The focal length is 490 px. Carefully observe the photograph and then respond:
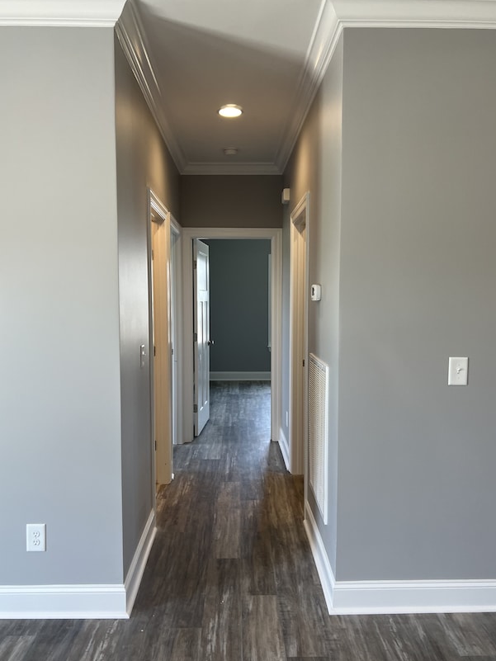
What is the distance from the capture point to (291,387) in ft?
12.6

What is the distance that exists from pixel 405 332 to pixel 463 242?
0.46 m

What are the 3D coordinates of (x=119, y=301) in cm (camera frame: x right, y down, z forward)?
(-54, -12, 206)

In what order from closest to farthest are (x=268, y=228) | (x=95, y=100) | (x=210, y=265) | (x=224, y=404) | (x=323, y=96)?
(x=95, y=100), (x=323, y=96), (x=268, y=228), (x=224, y=404), (x=210, y=265)

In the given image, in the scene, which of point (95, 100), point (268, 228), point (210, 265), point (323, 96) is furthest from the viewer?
point (210, 265)

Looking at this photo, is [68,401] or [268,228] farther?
[268,228]

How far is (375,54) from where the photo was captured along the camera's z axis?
2018mm

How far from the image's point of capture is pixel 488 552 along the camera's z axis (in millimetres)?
2185

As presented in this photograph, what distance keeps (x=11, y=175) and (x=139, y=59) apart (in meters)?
0.86

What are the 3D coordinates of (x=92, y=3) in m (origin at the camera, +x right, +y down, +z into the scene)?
(-0.61, -1.29, 1.93)

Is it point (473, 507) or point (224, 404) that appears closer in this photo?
point (473, 507)

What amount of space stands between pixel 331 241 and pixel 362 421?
2.71ft

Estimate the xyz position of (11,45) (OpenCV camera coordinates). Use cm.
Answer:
(-96, -116, 199)

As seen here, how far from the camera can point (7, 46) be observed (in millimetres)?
1990

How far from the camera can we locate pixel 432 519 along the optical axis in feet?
7.10

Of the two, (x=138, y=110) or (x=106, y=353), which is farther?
(x=138, y=110)

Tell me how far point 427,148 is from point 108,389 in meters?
1.69

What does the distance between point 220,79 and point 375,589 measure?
105 inches

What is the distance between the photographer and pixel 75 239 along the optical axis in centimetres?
204

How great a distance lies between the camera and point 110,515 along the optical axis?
6.89 ft

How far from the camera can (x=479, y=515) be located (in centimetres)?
217

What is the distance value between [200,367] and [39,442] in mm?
2857

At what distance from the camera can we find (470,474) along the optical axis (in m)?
2.16
